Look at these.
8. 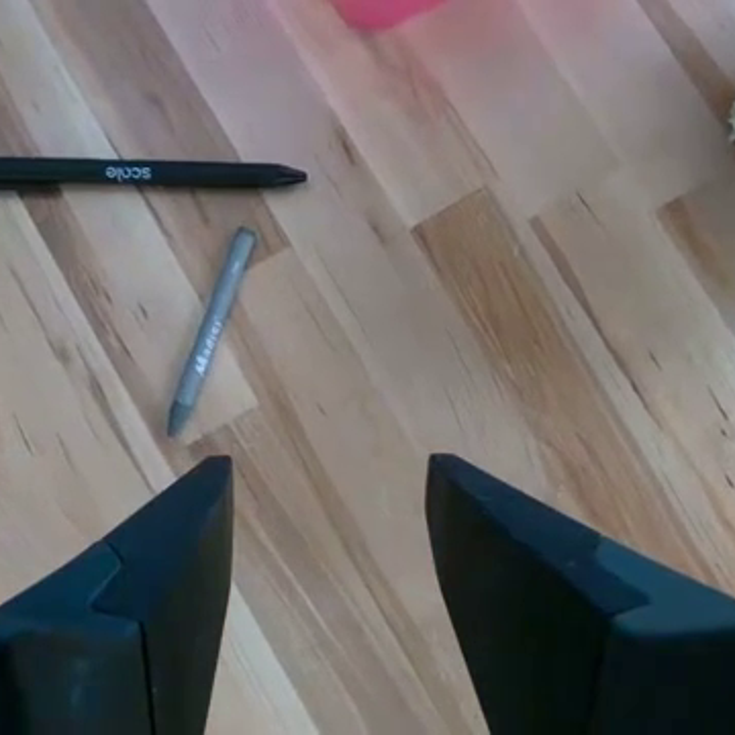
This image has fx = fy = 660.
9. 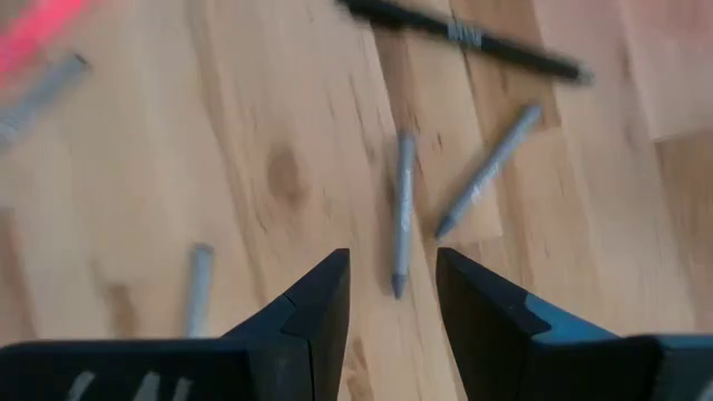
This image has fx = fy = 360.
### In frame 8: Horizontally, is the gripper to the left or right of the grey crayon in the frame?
right

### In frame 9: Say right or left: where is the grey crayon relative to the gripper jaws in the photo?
right

